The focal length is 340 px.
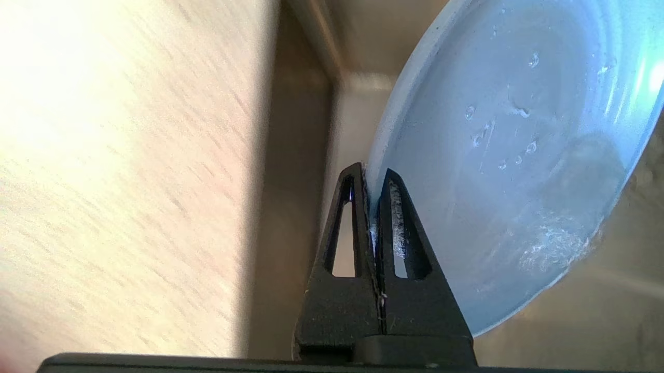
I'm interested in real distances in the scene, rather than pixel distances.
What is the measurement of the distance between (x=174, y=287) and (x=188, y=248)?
0.083ft

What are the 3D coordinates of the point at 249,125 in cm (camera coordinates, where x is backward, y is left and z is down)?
(-18.5, 4.5, -3.6)

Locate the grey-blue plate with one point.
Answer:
(513, 155)

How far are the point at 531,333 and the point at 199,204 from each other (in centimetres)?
41.4

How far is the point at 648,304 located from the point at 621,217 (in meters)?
0.109

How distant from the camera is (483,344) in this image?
408 millimetres

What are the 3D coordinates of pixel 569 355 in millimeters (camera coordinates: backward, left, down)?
(-401, -284, 198)

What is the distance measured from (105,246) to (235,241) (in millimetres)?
80

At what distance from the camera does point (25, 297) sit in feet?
0.679

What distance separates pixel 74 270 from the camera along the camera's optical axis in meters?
0.202

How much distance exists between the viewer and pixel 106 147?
0.629 ft

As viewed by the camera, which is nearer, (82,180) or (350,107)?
(82,180)

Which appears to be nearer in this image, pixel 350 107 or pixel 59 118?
pixel 59 118

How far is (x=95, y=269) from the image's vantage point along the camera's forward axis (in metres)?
0.200

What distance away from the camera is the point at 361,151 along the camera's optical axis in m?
0.385

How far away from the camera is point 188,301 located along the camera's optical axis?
0.643ft

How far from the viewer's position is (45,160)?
0.642 feet
